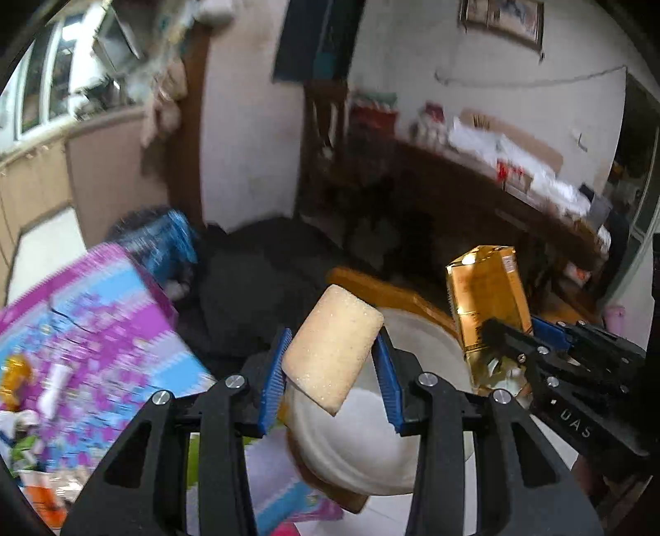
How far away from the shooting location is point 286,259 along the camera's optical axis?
103.6cm

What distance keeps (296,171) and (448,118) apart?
108.7 centimetres

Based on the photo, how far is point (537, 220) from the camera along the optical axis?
45.1 centimetres

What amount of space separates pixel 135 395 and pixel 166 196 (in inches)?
47.27

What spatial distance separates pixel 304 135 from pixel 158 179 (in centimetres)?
84.2

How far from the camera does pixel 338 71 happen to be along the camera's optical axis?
4.536ft

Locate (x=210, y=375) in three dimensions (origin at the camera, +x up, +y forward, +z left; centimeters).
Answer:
(-12.1, 25.2, 14.1)

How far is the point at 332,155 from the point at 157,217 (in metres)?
1.160

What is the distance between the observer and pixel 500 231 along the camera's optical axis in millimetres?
631

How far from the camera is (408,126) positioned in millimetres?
1520

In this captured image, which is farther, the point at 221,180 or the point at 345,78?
the point at 345,78

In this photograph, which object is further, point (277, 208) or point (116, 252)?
point (277, 208)

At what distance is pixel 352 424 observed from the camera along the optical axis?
37.6 cm

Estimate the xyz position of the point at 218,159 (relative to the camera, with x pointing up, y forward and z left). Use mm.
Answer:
(490, 947, 498)

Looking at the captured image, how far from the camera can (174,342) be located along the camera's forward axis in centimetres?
27.1

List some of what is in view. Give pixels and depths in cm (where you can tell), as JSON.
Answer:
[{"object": "tan sponge-like block", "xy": [332, 355], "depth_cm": 9.4}, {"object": "gold carton", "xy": [487, 297]}, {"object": "dark sideboard", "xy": [474, 198], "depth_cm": 53.5}, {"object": "blue bin", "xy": [165, 243], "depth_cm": 76.8}, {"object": "white round bin", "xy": [367, 450], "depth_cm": 34.4}]

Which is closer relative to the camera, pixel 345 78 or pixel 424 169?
pixel 424 169

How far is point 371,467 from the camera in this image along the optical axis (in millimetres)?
320
